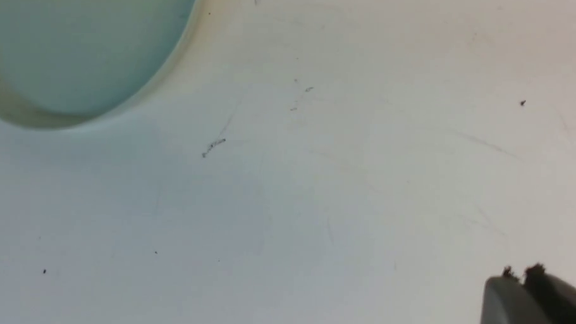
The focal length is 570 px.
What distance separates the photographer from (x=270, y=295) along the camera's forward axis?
306 mm

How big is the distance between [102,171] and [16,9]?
0.129 meters

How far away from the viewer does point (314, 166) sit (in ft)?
1.016

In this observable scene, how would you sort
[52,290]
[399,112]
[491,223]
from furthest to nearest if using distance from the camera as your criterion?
[52,290]
[399,112]
[491,223]

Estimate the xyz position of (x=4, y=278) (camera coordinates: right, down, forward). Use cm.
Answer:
(-18.0, 7.4, 36.6)

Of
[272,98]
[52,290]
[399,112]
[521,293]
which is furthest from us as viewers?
[52,290]

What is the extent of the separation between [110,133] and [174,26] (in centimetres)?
7.6

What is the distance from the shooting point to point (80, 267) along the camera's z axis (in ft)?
1.144

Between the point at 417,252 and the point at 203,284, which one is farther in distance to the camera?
the point at 203,284

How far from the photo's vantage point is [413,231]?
0.941 feet

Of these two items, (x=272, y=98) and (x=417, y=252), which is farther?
(x=272, y=98)

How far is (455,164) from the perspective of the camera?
28.5cm

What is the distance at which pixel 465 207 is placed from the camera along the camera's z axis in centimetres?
28.0

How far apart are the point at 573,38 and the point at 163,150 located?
22.7 centimetres

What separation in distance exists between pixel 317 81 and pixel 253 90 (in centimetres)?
3.8

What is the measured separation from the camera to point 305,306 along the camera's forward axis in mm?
299

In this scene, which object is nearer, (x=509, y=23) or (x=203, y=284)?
(x=509, y=23)

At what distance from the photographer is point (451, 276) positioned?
0.277 metres

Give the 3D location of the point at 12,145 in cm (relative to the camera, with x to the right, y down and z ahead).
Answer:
(-17.9, -1.1, 37.9)

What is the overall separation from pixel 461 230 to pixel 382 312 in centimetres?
5.7

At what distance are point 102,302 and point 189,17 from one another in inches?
6.88

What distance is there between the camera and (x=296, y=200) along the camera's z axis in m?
0.310

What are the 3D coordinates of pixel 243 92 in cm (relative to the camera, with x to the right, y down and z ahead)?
(-2.5, -4.0, 33.1)
